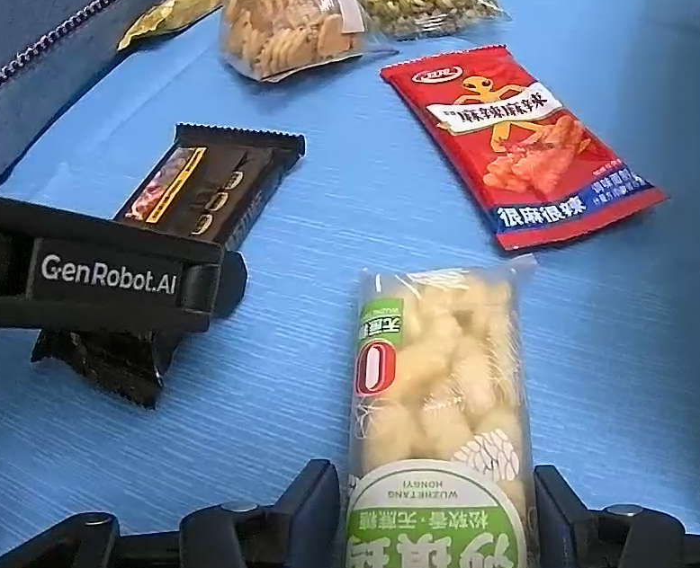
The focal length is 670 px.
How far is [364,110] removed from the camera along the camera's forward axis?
0.295 metres

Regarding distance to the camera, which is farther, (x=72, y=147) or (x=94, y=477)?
(x=72, y=147)

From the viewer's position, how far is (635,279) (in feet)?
0.693

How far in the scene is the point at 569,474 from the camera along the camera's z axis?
6.51 inches

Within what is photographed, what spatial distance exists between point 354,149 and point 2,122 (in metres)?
0.178

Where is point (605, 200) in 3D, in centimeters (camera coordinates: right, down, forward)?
(9.0, -3.1, 22.7)

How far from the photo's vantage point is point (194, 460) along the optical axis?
18.1 cm

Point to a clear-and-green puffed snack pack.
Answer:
(440, 464)

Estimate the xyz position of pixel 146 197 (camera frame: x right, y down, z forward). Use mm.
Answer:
(-74, -32, 236)

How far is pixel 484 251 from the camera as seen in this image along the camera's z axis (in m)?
0.225

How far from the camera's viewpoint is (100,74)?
365 mm

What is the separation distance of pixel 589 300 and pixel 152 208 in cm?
15.3

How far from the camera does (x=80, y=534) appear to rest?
0.085 meters

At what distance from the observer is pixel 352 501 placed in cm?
12.7

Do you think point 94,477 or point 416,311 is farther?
point 94,477

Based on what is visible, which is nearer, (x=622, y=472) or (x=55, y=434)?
(x=622, y=472)

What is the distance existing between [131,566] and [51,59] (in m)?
0.316

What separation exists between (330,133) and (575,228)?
11.5cm
